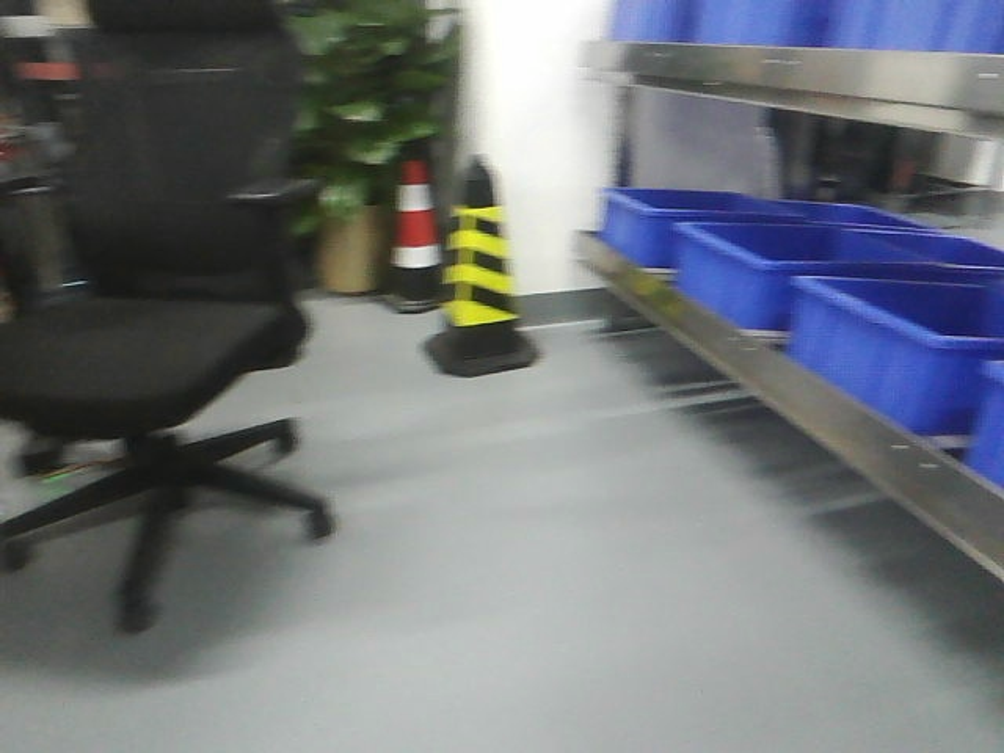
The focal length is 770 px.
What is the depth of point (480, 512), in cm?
167.8
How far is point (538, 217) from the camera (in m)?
2.505
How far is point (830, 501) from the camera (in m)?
1.637
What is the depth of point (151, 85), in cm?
159.9
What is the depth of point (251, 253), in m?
1.580
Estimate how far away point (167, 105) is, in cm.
160.2
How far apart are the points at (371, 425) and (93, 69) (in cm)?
101.1
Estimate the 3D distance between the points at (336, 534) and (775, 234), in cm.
127.8
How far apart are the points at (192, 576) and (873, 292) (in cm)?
143.3
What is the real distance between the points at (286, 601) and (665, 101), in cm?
190.1
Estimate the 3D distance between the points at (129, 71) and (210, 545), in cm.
99.6
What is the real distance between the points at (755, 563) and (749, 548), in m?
0.052
